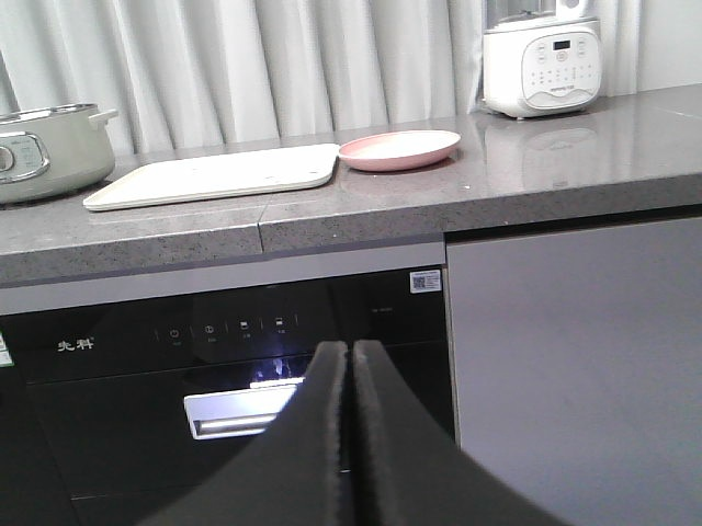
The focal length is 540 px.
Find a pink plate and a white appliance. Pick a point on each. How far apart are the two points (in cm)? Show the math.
Pink plate: at (403, 158), depth ≈ 78.6 cm
White appliance: at (542, 55), depth ≈ 99.7 cm
Gap across the image ≈ 35.3 cm
Depth gap = 99.7 - 78.6 = 21.1 cm
Straight-line distance = √(gap across the image² + depth gap²) = √(35.3² + 21.1²) = 41.1 cm
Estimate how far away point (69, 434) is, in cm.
79.7
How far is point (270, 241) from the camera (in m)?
0.670
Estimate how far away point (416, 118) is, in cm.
126.1
